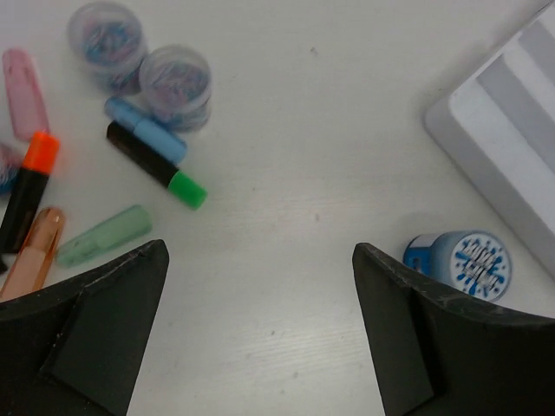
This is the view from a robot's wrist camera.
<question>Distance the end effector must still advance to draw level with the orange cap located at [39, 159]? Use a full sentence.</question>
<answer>To be level with the orange cap located at [39, 159], the gripper must still advance 0.128 m.</answer>
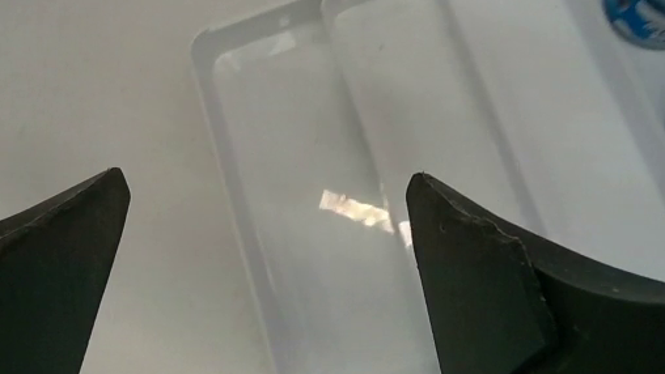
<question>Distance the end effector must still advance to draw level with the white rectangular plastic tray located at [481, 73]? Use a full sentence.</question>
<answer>To be level with the white rectangular plastic tray located at [481, 73], the gripper must still advance 0.163 m.</answer>
